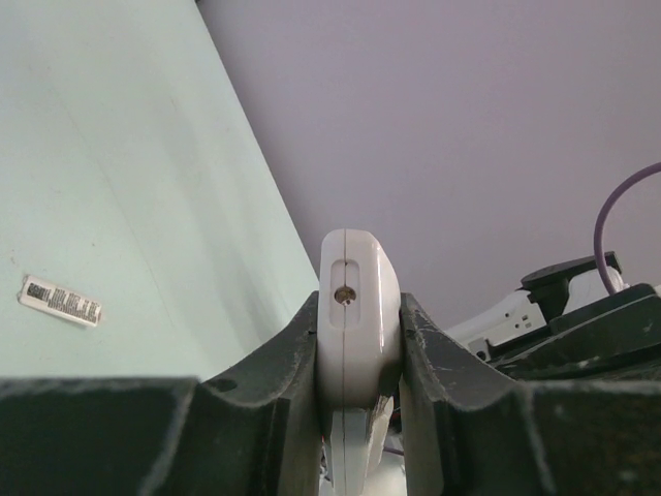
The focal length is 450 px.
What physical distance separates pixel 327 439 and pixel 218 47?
968 millimetres

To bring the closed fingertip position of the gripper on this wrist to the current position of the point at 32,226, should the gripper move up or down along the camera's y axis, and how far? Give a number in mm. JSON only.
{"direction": "up", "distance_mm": 35}

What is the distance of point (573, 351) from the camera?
0.178m

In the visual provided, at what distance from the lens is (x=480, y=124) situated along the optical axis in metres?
0.797

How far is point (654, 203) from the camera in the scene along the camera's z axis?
72.2cm

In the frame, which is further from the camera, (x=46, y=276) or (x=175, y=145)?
(x=175, y=145)

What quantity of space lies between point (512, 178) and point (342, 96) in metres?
0.361

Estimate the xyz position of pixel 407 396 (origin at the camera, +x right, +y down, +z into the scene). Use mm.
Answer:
(18, 35, 103)

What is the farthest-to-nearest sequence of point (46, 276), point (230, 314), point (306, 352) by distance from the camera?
point (230, 314)
point (46, 276)
point (306, 352)

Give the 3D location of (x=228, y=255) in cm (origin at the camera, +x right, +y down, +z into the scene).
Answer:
(-13.3, 1.0, 60.4)

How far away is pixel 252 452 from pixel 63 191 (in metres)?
0.419

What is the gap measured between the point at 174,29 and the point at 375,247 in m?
0.764

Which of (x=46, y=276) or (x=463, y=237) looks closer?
(x=46, y=276)

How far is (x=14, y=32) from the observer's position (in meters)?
0.430

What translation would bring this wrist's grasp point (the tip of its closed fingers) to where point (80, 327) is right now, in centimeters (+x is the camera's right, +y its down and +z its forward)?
(-20.5, 4.2, 21.1)

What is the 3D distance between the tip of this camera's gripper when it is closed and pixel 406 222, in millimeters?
716

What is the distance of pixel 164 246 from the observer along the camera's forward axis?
49.3 centimetres

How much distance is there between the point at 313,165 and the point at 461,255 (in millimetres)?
339

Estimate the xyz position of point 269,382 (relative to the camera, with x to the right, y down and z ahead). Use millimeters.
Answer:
(-11, 24, 79)

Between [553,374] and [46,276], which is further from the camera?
[46,276]

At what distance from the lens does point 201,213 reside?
0.588 m

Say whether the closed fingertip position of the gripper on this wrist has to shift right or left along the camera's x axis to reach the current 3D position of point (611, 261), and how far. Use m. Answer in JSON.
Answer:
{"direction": "right", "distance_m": 0.332}

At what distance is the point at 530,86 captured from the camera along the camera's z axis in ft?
2.519

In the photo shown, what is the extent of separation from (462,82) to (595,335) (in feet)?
2.372

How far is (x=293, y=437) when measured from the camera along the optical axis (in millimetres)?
74

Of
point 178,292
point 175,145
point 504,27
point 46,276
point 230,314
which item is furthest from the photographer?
point 504,27

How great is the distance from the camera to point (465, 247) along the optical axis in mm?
820
